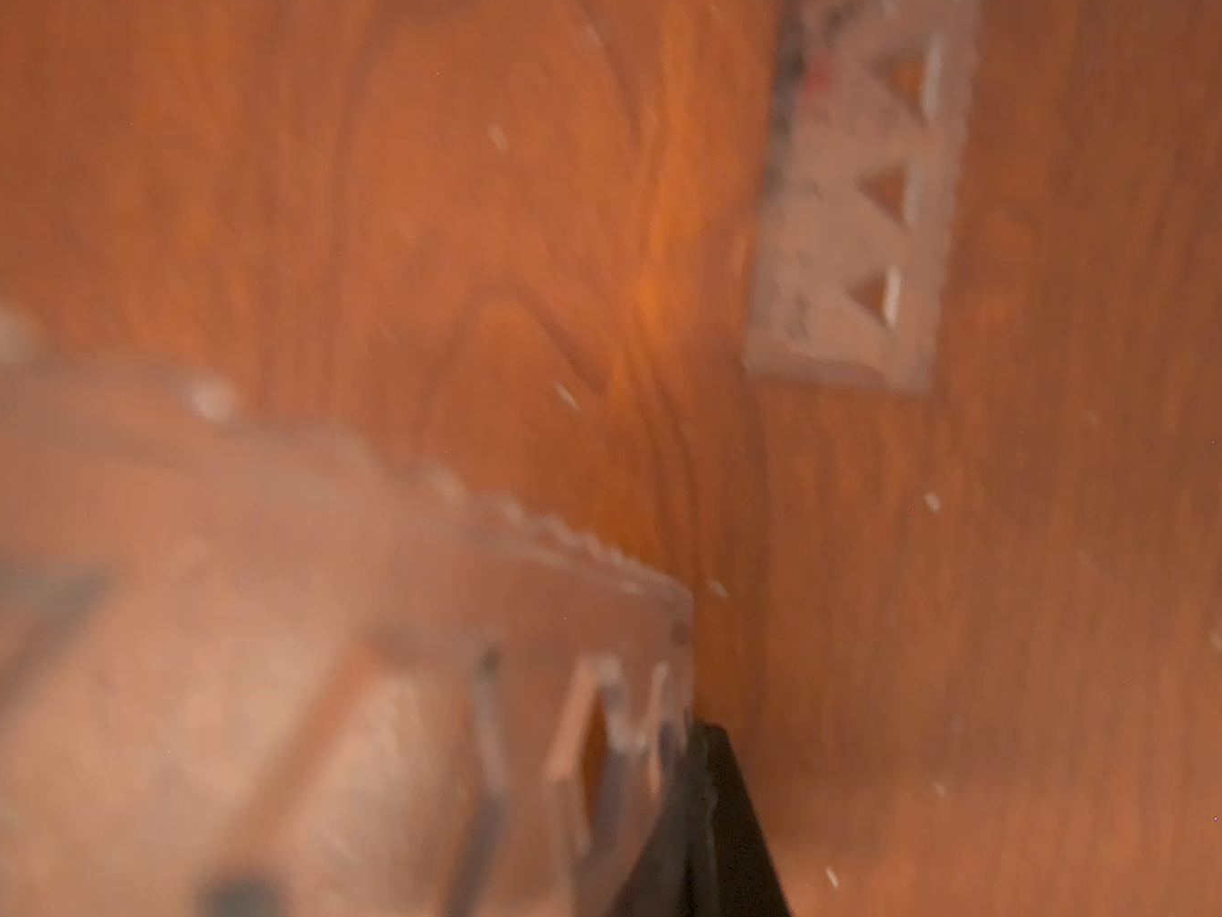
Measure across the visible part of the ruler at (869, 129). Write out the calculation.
Physical size ≈ 3.1 cm
Opposite edges: (772, 117), (963, 142)
Size in pixels = √((963 - 772)² + (142 - 117)²) = 193 px
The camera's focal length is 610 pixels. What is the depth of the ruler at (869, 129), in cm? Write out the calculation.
Depth = focal length × physical size / size in pixels = 610 × 3.1 / 193 = 9.8 cm
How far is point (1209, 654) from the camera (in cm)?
11.3
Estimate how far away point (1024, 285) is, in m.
0.100
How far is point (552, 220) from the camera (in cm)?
8.7
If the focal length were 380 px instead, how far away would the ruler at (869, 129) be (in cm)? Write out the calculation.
Depth = focal length × physical size / size in pixels = 380 × 3.1 / 193 = 6.1 cm
